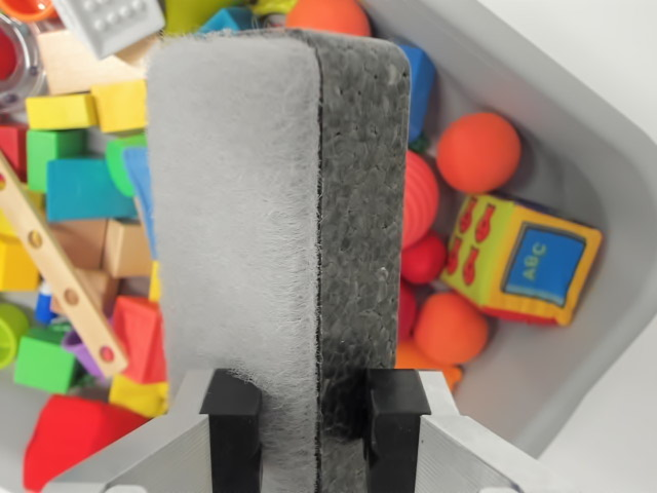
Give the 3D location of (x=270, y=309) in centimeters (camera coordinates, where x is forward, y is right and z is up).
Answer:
(12.7, -1.6, -1.5)

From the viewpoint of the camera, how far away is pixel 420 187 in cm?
35.4

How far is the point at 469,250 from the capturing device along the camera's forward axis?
393 millimetres

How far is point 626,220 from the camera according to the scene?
0.371m

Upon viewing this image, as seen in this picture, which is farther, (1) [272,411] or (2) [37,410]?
(2) [37,410]

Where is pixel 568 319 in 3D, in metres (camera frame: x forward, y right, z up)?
(0.387, 0.173, -0.053)

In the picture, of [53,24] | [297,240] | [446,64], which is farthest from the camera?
[53,24]

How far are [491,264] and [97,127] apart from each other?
1.048ft

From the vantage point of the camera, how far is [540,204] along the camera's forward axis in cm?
41.7

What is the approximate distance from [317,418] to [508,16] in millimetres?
350

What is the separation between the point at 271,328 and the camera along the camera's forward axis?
0.422ft

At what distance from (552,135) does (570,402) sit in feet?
0.623

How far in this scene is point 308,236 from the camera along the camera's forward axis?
120mm

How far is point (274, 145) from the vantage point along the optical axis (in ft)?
0.381

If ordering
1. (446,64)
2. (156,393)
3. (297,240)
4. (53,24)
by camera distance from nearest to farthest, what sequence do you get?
1. (297,240)
2. (446,64)
3. (53,24)
4. (156,393)

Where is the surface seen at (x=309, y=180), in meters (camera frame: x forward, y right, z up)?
(0.117, -0.006, 0.015)

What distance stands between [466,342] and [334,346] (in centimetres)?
30.8

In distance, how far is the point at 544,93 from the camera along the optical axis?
31.7 centimetres

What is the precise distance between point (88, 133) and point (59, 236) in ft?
0.279

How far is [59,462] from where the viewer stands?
1.435 feet

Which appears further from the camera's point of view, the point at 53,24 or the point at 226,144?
the point at 53,24

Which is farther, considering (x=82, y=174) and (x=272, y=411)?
(x=82, y=174)

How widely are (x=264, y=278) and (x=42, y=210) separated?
13.88 inches
